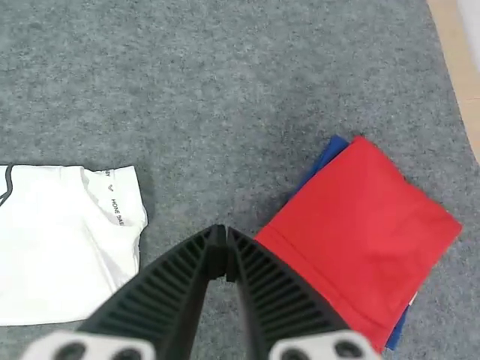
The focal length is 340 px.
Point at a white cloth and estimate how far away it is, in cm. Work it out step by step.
Location: (72, 220)
Edge pixels: (73, 166), (73, 319)
Span in the image = 319 - 166 = 153 px
Actual span ≈ 13.3 cm
Distance = focal length × actual span / span in the image = 340 × 13.3 / 153 = 29.6 cm
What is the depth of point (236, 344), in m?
0.314
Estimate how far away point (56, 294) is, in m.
0.294
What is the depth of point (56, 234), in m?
0.292
